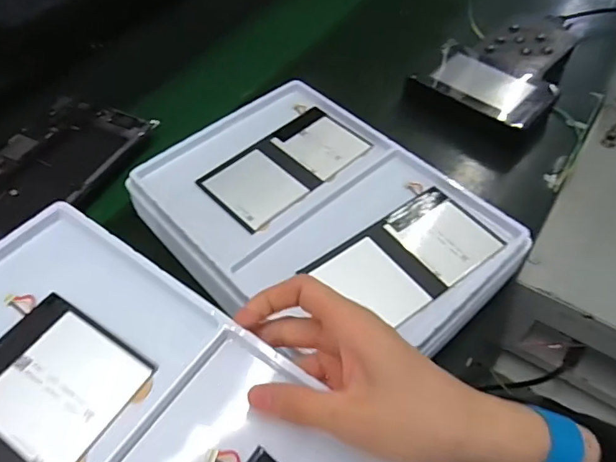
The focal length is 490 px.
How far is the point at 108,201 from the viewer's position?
528 mm

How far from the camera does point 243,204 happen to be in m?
0.479

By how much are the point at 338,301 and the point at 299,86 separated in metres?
0.375

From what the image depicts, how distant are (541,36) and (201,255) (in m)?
0.570

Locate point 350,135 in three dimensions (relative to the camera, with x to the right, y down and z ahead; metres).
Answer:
(0.045, -0.105, 0.547)

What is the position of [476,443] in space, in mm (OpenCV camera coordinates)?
(83, 106, 246)

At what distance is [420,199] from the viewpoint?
1.619 feet

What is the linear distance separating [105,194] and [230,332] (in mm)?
312

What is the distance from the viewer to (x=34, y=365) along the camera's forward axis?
0.277m

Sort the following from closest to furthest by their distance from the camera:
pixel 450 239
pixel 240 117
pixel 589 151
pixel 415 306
1. pixel 415 306
2. pixel 450 239
3. pixel 240 117
4. pixel 589 151

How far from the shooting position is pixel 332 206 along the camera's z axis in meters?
0.482

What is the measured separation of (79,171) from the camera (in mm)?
551

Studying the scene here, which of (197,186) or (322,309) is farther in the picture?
(197,186)

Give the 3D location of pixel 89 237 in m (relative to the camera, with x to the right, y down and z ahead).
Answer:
(-0.156, 0.004, 0.335)

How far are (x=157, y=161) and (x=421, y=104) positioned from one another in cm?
35.6

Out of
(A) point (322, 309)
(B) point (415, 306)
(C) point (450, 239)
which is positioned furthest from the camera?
(C) point (450, 239)

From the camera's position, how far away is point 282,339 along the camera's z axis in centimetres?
30.7

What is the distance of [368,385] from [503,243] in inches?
10.53

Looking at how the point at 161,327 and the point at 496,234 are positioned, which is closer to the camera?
the point at 161,327

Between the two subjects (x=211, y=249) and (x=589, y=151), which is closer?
(x=211, y=249)

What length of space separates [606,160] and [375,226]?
383 mm

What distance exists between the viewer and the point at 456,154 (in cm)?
63.9

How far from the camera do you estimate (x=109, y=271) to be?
1.062 feet
